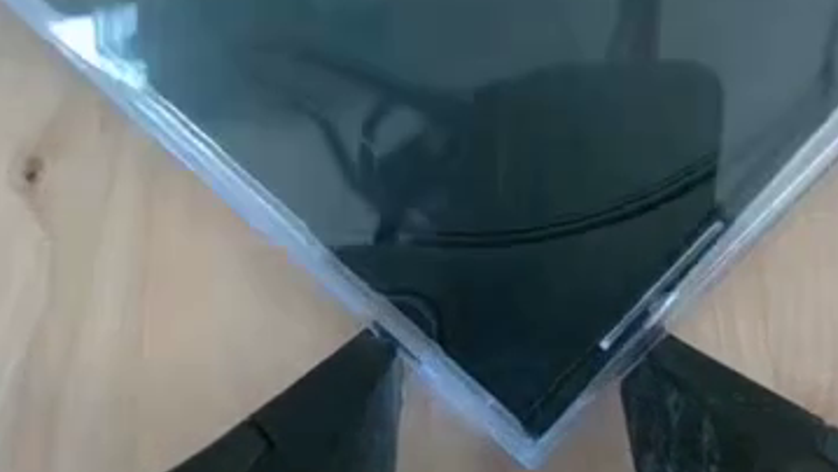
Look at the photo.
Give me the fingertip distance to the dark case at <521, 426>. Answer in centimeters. about 1.0 cm
